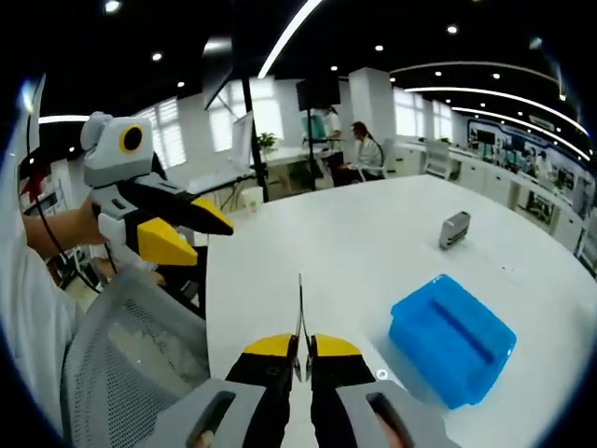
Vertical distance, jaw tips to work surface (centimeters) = 12.4
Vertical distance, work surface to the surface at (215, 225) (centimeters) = 16.1
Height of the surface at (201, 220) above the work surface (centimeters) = 17.1
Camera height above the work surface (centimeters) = 24.1
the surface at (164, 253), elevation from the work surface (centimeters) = 19.0
